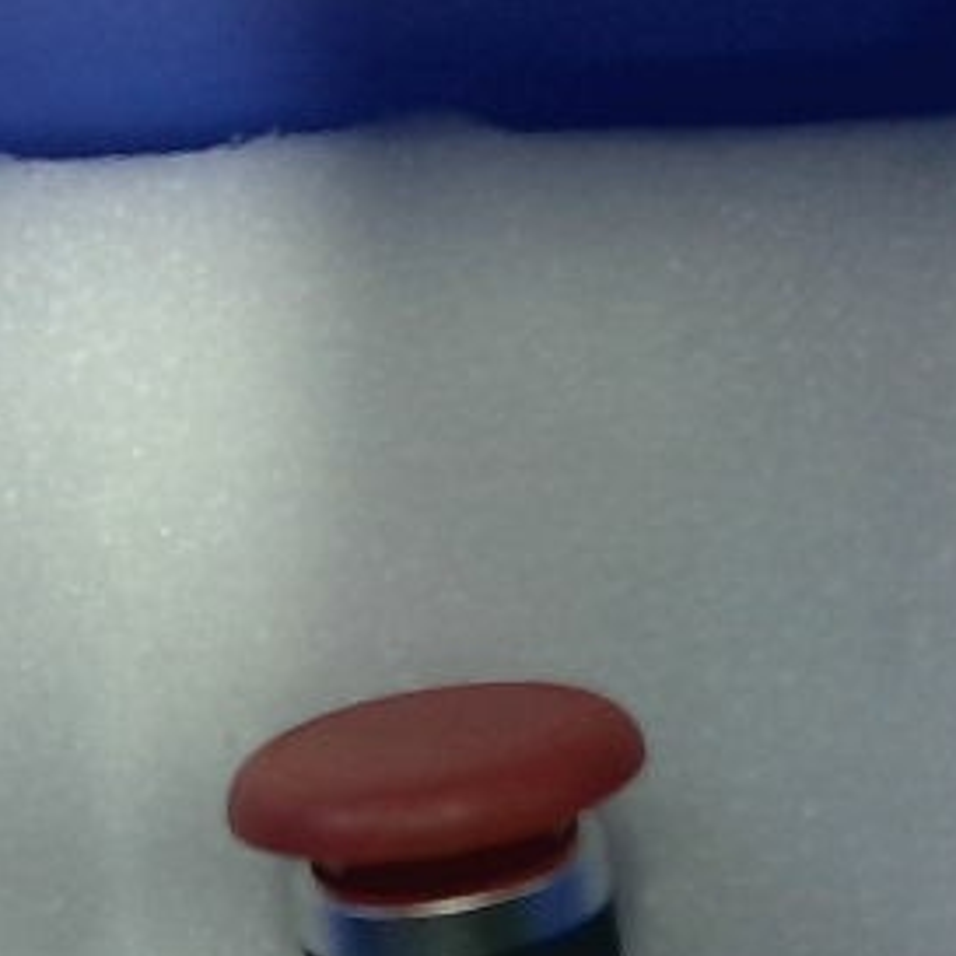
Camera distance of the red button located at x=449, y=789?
0.139 m or so.
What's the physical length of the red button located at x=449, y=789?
Maybe 0.037 m.
